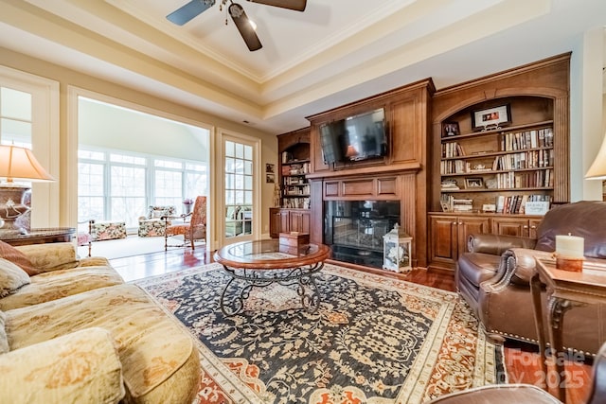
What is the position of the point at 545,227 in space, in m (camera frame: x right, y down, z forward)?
(2.08, 0.22, 2.02)

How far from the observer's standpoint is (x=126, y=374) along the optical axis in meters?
0.73

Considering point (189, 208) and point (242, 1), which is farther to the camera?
point (189, 208)

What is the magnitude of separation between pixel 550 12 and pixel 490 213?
6.67 feet

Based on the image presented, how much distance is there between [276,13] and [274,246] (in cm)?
257

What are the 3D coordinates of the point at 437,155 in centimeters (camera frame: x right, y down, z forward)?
(199, -68, 349)

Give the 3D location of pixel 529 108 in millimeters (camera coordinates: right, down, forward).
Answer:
(2981, -1232, 3109)

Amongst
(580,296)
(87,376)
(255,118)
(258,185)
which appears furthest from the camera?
(258,185)

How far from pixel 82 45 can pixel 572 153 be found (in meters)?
5.46

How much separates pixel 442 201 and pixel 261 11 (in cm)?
340

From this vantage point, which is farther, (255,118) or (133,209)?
(133,209)

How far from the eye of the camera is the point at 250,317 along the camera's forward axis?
193cm

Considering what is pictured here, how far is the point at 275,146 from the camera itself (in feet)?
19.2

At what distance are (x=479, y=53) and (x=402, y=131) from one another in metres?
1.16

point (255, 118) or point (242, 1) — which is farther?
point (255, 118)

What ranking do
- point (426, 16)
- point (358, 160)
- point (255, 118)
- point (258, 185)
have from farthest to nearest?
1. point (258, 185)
2. point (255, 118)
3. point (358, 160)
4. point (426, 16)

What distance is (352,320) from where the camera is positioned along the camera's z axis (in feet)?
6.12

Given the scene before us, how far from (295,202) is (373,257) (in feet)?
8.05

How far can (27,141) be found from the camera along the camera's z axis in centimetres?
271

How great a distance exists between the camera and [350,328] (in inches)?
68.8

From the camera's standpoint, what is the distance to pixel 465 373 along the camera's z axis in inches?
51.0

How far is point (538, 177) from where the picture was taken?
2.93 metres

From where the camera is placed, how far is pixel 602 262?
1184 mm
